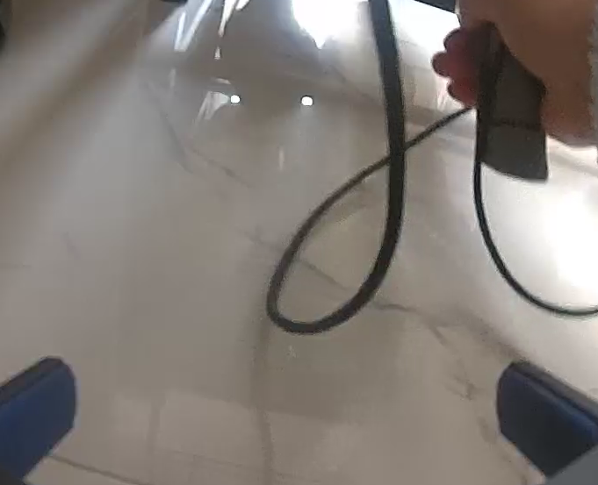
nearer the camera? pixel column 362, row 175 or pixel column 45, row 282
Pixel column 45, row 282.
What's the camera depth reading for pixel column 44, row 263?
Roughly 24.9 cm.
Camera-to-pixel column 556, row 27 range?
Roughly 25.8 cm.
How far off is pixel column 383, row 319 from pixel column 334, row 391?
Roughly 4.5 cm.
